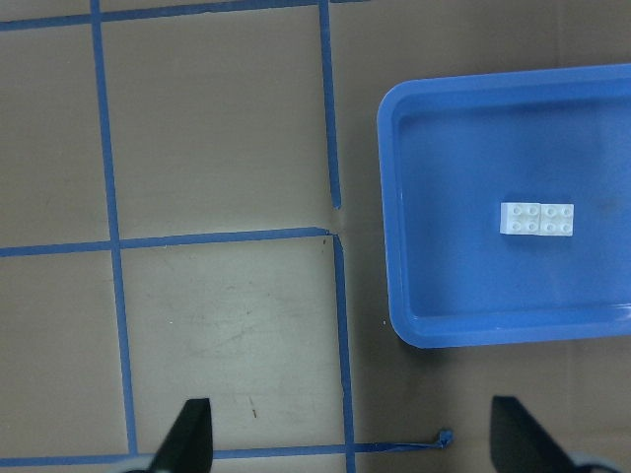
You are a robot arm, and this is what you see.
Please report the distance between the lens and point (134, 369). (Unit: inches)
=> Around 19.9 inches
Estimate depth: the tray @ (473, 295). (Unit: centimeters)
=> Around 48.8 centimeters
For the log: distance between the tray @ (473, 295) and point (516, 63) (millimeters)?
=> Around 245 millimeters
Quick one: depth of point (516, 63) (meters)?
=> Around 0.472 meters
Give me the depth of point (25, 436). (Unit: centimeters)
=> Around 51.5 centimeters
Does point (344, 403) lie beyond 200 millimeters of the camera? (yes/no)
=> Yes
